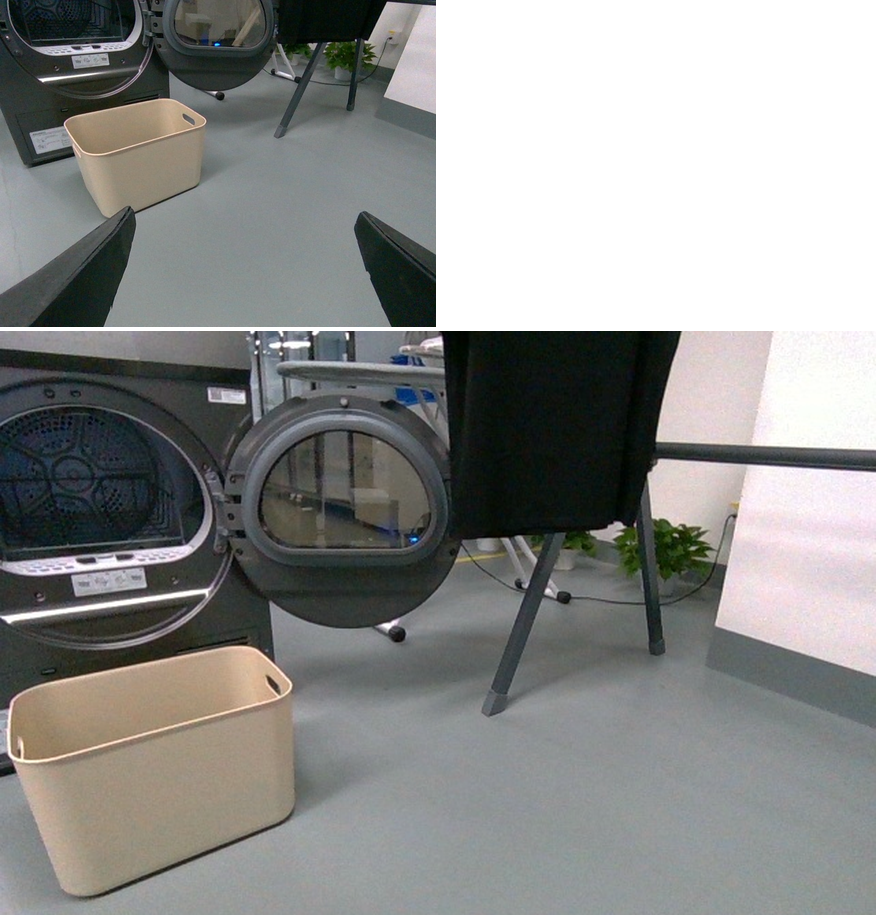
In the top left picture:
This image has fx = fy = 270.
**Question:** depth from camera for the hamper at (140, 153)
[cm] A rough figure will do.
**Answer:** approximately 73 cm

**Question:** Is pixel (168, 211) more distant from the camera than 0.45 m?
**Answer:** yes

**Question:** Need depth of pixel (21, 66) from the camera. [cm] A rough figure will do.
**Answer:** approximately 85 cm

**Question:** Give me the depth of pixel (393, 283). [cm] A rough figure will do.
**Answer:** approximately 8 cm

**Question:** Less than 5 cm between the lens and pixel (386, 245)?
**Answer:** no

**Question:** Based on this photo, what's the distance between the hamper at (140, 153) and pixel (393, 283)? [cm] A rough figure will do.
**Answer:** approximately 70 cm

